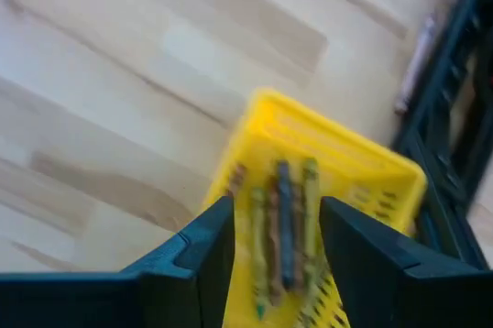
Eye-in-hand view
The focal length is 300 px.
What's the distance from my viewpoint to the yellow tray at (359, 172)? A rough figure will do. 21 centimeters
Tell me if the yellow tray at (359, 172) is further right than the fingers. yep
